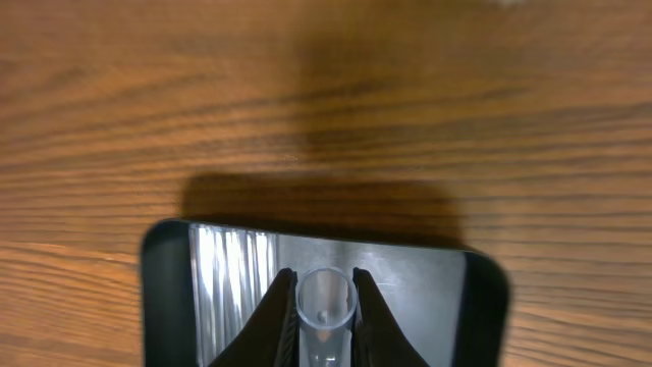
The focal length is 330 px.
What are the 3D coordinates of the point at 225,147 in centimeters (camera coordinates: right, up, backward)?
(-6.1, 2.4, -20.5)

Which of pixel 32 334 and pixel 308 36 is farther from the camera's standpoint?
pixel 32 334

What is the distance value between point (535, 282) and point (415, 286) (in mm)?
68

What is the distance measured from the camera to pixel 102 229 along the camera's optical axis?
0.227 m

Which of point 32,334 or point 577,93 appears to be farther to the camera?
point 32,334

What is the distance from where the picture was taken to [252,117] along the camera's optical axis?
201 millimetres

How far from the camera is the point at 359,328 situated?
0.077 m

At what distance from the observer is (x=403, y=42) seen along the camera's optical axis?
7.22 inches

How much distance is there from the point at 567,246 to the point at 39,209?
0.340 meters

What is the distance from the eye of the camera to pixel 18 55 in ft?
0.715

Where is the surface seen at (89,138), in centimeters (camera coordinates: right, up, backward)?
(-15.6, 3.2, -21.9)

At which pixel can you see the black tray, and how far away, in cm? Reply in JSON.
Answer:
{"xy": [164, 307], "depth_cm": 19.3}

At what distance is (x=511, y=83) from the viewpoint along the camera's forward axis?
7.01 inches

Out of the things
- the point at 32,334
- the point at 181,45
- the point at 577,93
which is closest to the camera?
the point at 577,93

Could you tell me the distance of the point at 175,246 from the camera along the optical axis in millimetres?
197

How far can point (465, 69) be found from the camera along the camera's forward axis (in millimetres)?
180

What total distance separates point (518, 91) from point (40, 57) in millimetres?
294

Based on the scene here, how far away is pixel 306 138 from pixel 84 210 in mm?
164
